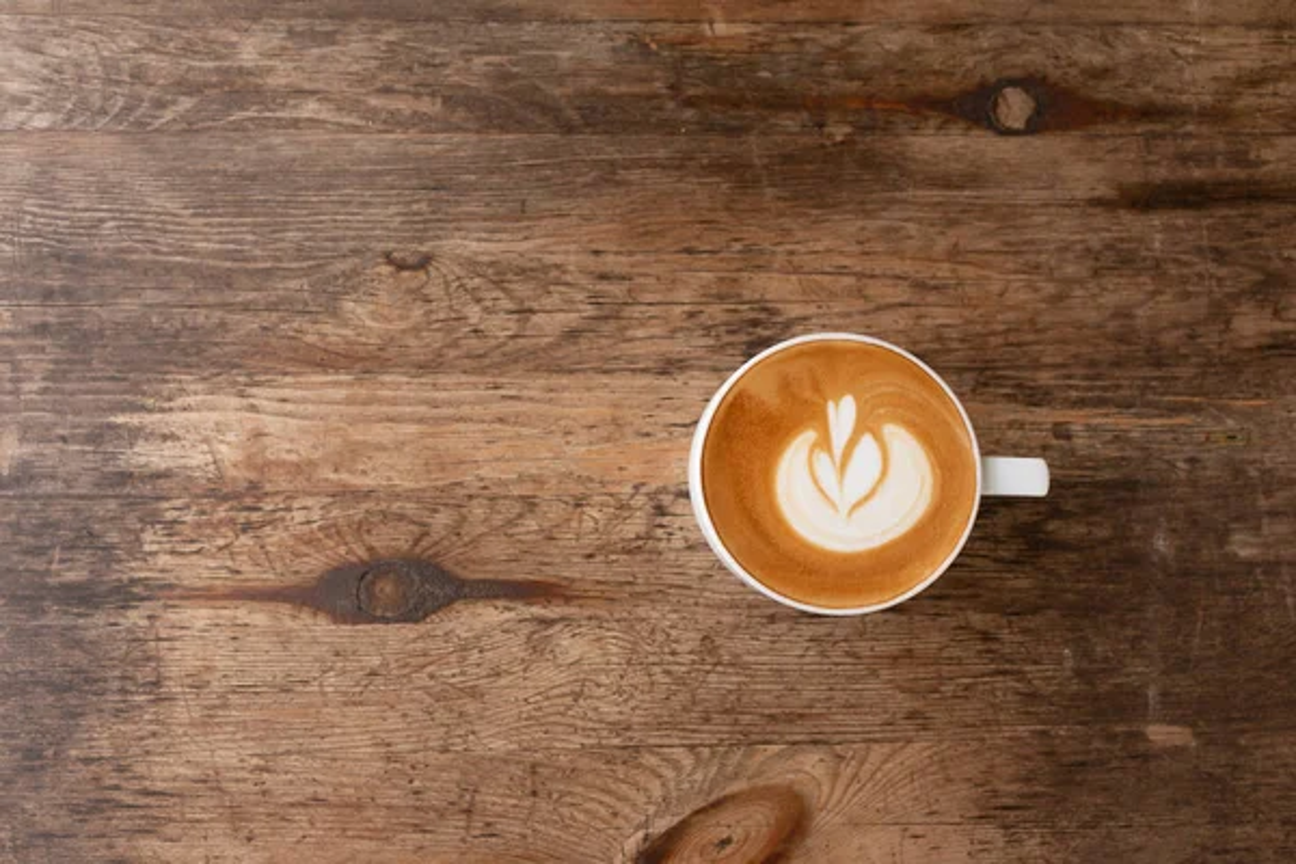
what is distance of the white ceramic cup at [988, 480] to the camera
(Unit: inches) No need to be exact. around 24 inches
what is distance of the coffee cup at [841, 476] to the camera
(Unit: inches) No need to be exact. around 23 inches
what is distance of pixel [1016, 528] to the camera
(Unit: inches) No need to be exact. around 26 inches
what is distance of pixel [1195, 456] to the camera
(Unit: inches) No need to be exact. around 26 inches
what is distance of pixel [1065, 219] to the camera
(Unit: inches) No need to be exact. around 26 inches
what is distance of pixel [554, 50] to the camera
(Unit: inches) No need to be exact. around 26 inches
